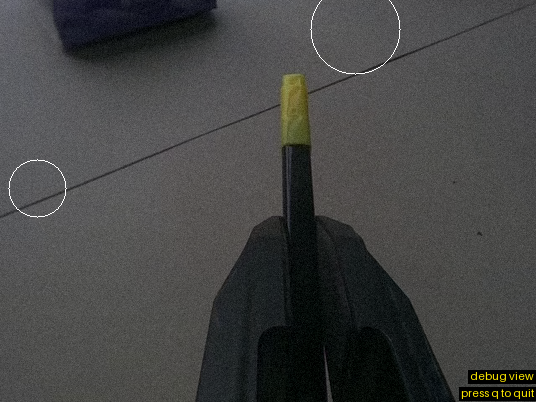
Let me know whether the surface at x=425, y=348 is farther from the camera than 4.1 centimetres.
Yep.
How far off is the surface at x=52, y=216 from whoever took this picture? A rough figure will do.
17 centimetres.
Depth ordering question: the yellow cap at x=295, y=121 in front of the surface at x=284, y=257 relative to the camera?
Nope.
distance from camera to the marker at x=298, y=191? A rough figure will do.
10 centimetres.
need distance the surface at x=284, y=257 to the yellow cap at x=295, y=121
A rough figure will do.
5 centimetres.
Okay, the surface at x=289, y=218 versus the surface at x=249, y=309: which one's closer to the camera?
The surface at x=249, y=309.
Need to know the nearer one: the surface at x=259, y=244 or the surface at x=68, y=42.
The surface at x=259, y=244.
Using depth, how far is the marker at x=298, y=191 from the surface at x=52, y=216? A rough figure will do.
14 centimetres.
